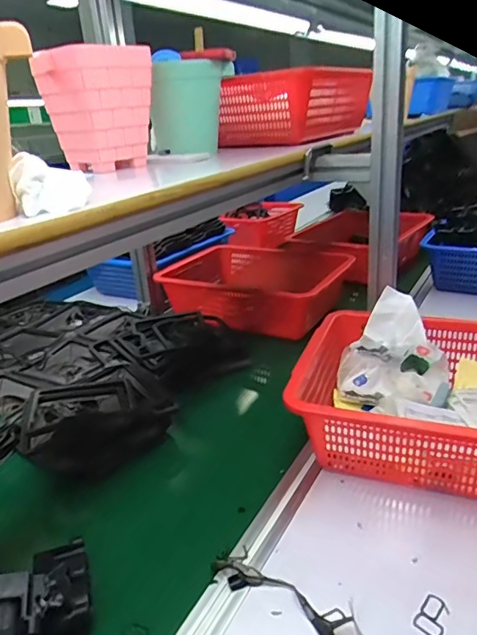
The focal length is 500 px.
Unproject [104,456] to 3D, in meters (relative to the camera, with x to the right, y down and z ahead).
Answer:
(-0.180, 0.187, 0.671)

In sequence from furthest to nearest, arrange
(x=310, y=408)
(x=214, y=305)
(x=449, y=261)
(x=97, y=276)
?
(x=97, y=276)
(x=449, y=261)
(x=214, y=305)
(x=310, y=408)

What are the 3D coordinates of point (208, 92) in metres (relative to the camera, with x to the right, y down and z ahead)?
(-0.045, -0.336, 0.746)

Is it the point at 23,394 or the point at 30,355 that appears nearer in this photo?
the point at 23,394

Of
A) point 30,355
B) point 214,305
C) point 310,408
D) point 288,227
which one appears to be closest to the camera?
point 310,408

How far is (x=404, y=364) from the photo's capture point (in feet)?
2.353

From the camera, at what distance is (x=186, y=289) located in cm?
105.3

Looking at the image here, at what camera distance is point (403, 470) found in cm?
59.2

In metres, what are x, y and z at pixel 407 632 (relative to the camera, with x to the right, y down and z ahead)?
(0.151, 0.282, 0.448)

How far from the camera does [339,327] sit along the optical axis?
0.790 m

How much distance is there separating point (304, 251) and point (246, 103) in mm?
435

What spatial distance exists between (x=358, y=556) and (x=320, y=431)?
13.9 centimetres

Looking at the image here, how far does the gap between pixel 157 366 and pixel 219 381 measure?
0.210 meters

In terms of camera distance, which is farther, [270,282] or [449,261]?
[270,282]

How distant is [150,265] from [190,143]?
0.364m

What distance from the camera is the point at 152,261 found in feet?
3.580

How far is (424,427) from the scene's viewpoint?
1.717 ft

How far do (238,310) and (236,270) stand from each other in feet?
0.866

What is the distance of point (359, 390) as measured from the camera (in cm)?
72.7

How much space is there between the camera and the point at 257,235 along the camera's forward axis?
156.2 centimetres

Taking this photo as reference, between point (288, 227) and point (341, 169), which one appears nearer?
point (341, 169)

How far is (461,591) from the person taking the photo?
1.575 feet

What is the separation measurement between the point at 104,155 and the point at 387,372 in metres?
0.503
